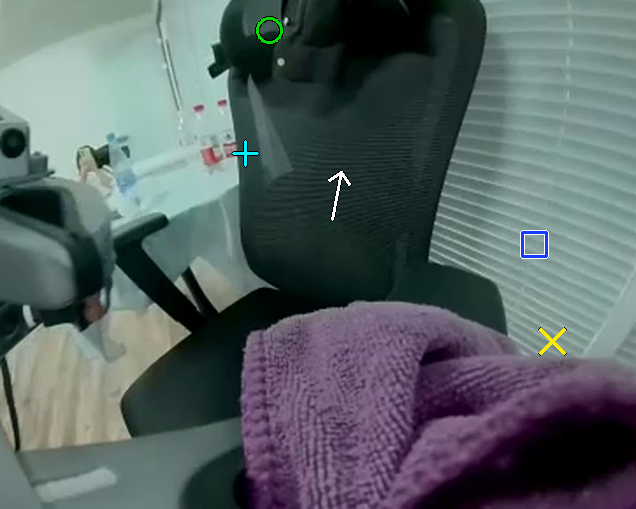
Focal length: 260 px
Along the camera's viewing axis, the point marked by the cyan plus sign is 23 inches out.
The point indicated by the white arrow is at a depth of 17 inches.
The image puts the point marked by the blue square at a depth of 14 inches.
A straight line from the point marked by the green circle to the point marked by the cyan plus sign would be 10 inches long.
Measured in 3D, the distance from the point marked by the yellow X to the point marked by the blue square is 8 inches.
